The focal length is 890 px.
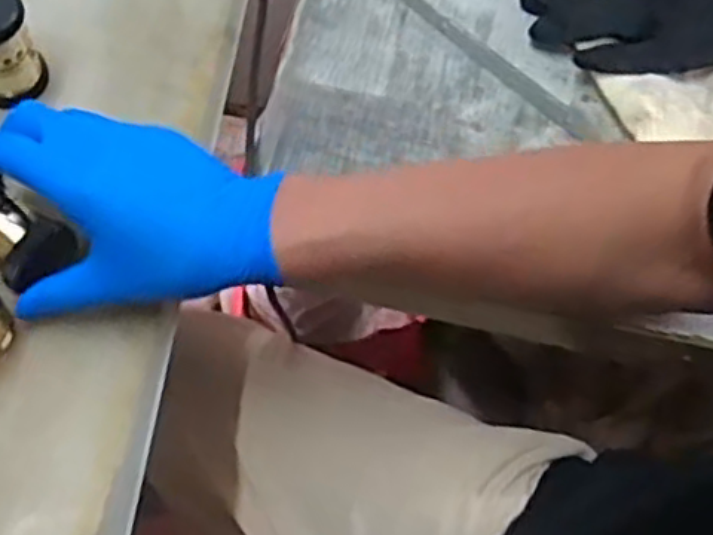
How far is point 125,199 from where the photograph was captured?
1.437ft

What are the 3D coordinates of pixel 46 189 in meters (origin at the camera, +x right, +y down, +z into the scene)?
(-0.155, -0.039, 0.439)

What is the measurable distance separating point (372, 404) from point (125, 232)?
0.269m

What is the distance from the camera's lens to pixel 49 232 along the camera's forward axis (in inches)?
18.63

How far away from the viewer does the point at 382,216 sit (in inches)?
17.72

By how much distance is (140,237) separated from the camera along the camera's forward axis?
17.43 inches

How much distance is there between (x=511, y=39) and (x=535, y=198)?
0.190m

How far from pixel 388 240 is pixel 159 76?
8.50 inches

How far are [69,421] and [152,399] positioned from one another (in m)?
0.045

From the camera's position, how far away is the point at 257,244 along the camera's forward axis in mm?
444

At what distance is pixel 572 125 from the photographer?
0.575 meters

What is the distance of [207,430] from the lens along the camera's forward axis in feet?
2.088

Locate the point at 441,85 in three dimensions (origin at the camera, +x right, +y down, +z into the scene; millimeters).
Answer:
(54, -118, 582)

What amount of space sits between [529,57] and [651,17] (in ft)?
0.254

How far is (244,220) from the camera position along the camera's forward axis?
447 mm

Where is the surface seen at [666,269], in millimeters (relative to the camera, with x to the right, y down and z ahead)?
(154, 1, 456)

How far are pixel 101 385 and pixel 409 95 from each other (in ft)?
0.865

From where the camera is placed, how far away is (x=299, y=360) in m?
0.666
